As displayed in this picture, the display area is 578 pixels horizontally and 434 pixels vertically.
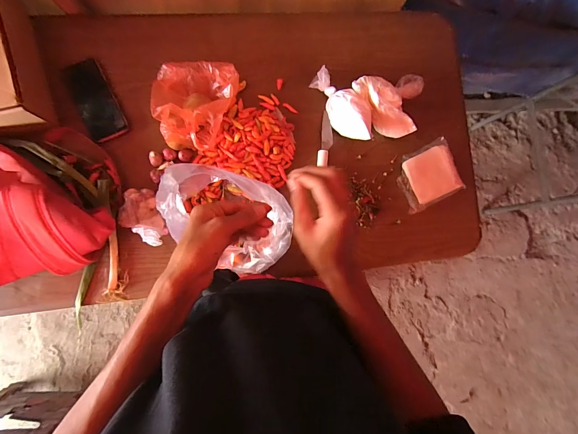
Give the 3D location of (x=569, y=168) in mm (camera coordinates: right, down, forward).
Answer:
(1537, -266, 1673)

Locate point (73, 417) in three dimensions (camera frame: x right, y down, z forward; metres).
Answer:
(-0.201, 0.187, 0.286)

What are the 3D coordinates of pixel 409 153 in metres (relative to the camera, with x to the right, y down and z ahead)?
(0.279, -0.147, 0.707)

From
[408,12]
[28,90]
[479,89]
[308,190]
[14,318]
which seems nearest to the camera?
[308,190]

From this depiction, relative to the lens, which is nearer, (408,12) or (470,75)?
(408,12)

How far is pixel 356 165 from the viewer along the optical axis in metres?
0.706

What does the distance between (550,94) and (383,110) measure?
1037mm

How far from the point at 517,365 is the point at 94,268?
6.267ft

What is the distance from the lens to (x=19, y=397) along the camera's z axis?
1127mm

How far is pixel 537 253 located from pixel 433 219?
4.390 feet

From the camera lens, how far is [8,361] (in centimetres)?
122.2

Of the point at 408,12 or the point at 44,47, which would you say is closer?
the point at 44,47

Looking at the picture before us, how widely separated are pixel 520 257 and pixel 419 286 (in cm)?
59.1

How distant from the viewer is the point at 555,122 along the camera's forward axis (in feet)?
5.397

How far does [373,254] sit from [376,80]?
0.384 metres

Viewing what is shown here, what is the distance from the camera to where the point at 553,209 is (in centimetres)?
160.7

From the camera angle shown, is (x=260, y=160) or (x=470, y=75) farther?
(x=470, y=75)

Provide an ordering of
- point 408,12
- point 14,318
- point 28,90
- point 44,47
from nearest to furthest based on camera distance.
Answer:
point 28,90, point 44,47, point 408,12, point 14,318

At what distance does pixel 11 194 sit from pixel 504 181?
190.5cm

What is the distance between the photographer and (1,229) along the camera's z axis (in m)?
0.525

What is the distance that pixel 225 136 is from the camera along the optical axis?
66.0 cm

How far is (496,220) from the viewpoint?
155.3 centimetres

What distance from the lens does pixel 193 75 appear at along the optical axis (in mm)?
631
